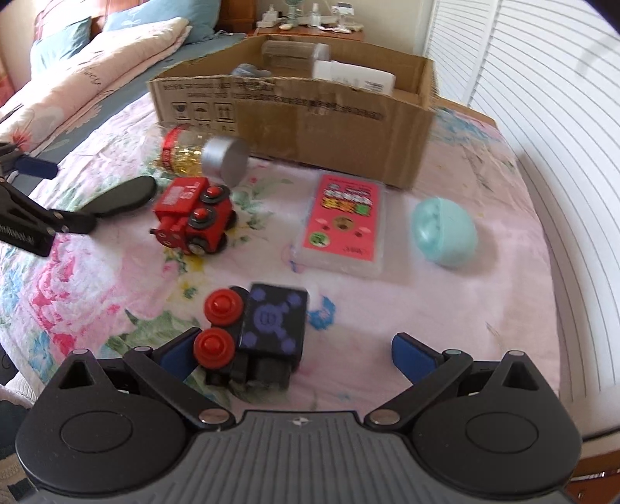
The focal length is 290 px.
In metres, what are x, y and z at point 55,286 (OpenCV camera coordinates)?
(-0.191, 0.016, 0.164)

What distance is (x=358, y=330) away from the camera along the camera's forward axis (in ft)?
0.514

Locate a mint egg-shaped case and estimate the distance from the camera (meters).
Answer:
(444, 233), 0.175 meters

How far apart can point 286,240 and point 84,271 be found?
0.513 feet

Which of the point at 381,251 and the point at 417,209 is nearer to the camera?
the point at 381,251

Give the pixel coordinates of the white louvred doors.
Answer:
(543,97)

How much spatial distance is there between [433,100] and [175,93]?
215 mm

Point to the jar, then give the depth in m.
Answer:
(202, 153), 0.194 m

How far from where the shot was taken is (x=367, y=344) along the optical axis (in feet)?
0.497

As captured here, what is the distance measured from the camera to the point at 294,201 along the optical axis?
0.704 ft

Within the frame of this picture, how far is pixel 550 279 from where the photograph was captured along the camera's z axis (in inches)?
6.99

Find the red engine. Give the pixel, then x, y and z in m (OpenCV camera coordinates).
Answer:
[194,215], at (-0.065, -0.030, 0.165)

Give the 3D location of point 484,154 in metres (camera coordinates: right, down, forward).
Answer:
(0.214, -0.130, 0.272)

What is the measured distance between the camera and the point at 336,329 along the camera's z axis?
15.7 cm

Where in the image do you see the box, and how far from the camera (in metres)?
[295,116], 0.197 metres

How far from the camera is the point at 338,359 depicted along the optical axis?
14.7 centimetres

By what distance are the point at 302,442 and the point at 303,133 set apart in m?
0.209

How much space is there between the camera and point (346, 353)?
14.9 cm

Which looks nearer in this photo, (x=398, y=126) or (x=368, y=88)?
(x=398, y=126)

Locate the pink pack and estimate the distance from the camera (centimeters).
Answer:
(341,225), 18.9 centimeters

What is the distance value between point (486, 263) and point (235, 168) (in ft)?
0.662

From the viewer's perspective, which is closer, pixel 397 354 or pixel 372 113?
pixel 397 354

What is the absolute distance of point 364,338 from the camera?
0.505 feet
